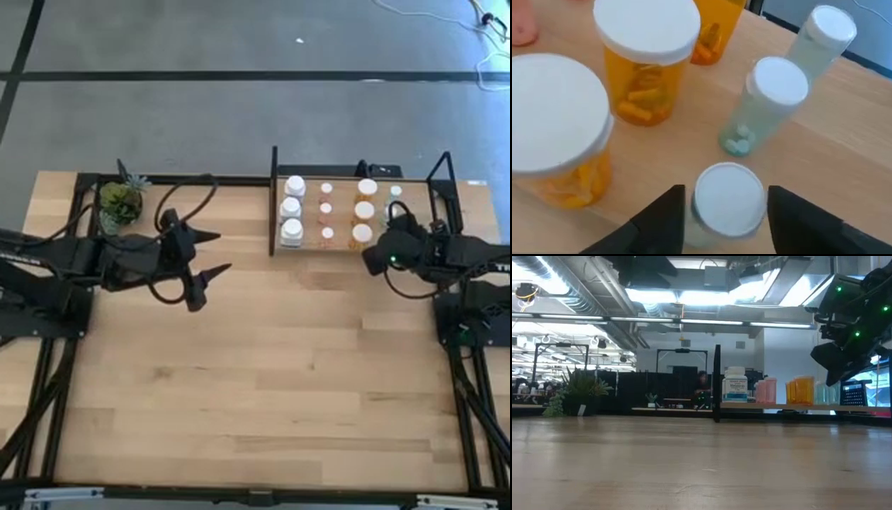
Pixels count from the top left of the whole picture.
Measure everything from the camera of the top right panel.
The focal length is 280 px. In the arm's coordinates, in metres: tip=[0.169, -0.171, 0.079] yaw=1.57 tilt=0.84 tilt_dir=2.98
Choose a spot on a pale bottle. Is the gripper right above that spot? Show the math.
Pale bottle: pixel (726, 200)
Where the gripper would land: (726, 198)
Offset right in the image: about -0.001 m
Offset up in the image: about -0.003 m
Image right, in the arm's axes = (cos(yaw), sin(yaw)) = (cos(1.57), sin(1.57)) = (0.001, 1.000)
Image up, in the arm's axes = (-sin(yaw), cos(yaw)) = (-1.000, 0.001)
Move = offset right * image right + offset up * image up = -0.001 * (0.001, 1.000) + (-0.003) * (-1.000, 0.001) = (0.003, -0.001) m
Goal = tip + move = (0.169, -0.171) + (0.003, -0.001) = (0.172, -0.172) m
Distance to move = sqrt(0.003^2 + (-0.001)^2) = 0.003 m
Lined up (within 0.02 m)? 0.003 < 0.02, so yes
